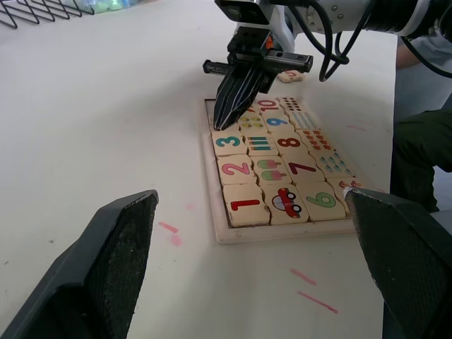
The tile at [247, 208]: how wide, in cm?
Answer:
Approximately 2.6 cm.
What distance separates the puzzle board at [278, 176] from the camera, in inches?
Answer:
Approximately 8.7 in.
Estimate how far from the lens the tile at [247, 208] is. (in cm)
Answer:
Approximately 19.0 cm.
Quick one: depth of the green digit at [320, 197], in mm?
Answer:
Approximately 205 mm.
